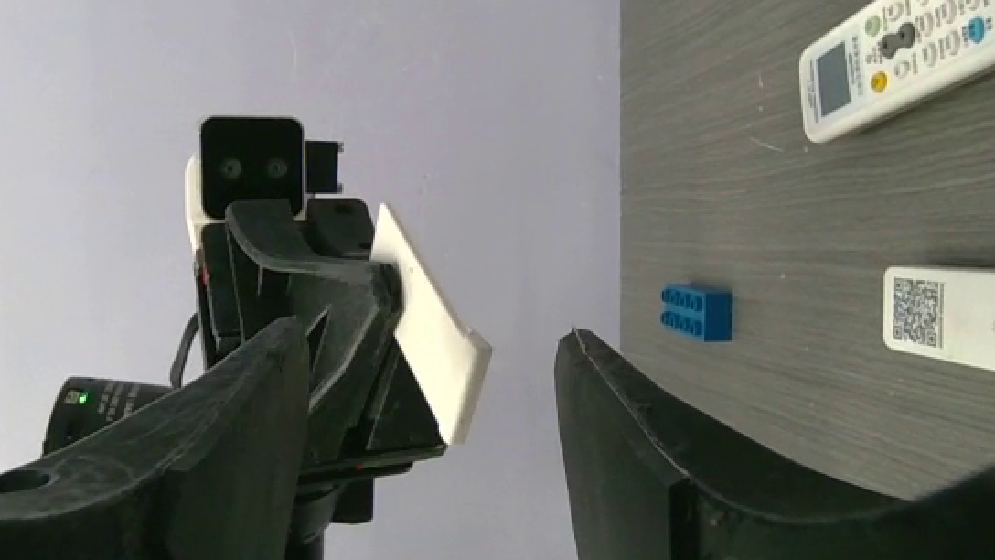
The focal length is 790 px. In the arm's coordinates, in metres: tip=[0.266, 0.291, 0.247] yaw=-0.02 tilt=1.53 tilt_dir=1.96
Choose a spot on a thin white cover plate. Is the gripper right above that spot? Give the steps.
Thin white cover plate: pixel (436, 324)
Where the gripper would land: right of the image
Gap right in the image ≈ -0.020 m
Gap up in the image ≈ 0.009 m
Image right, in the arm's axes = (cos(yaw), sin(yaw)) = (cos(-0.02), sin(-0.02)) = (1.000, -0.020)
Image up, in the arm's axes = (-sin(yaw), cos(yaw)) = (0.020, 1.000)
Move = gap right × image right + gap up × image up = -0.020 × (1.000, -0.020) + 0.009 × (0.020, 1.000) = (-0.020, 0.009) m
Target = tip + move = (0.266, 0.291) + (-0.020, 0.009) = (0.246, 0.300) m
Distance to move = √((-0.020)² + 0.009²) = 0.022 m
Lined up (within 0.02 m)? 0.022 ≥ 0.02, so no
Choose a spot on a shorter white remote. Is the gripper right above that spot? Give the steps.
Shorter white remote: pixel (926, 28)
Where the gripper would land: right of the image
Gap right in the image ≈ -0.102 m
Gap up in the image ≈ 0.146 m
Image right, in the arm's axes = (cos(yaw), sin(yaw)) = (cos(-0.02), sin(-0.02)) = (1.000, -0.020)
Image up, in the arm's axes = (-sin(yaw), cos(yaw)) = (0.020, 1.000)
Move = gap right × image right + gap up × image up = -0.102 × (1.000, -0.020) + 0.146 × (0.020, 1.000) = (-0.099, 0.148) m
Target = tip + move = (0.266, 0.291) + (-0.099, 0.148) = (0.167, 0.439) m
Distance to move = √((-0.099)² + 0.148²) = 0.178 m
Lined up (within 0.02 m)? 0.178 ≥ 0.02, so no
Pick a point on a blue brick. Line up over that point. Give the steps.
Blue brick: pixel (695, 313)
Where the gripper would land: right of the image
Gap right in the image ≈ -0.343 m
Gap up in the image ≈ 0.083 m
Image right, in the arm's axes = (cos(yaw), sin(yaw)) = (cos(-0.02), sin(-0.02)) = (1.000, -0.020)
Image up, in the arm's axes = (-sin(yaw), cos(yaw)) = (0.020, 1.000)
Move = gap right × image right + gap up × image up = -0.343 × (1.000, -0.020) + 0.083 × (0.020, 1.000) = (-0.341, 0.090) m
Target = tip + move = (0.266, 0.291) + (-0.341, 0.090) = (-0.075, 0.381) m
Distance to move = √((-0.341)² + 0.090²) = 0.353 m
Lined up before moving (within 0.02 m)? 0.353 ≥ 0.02, so no
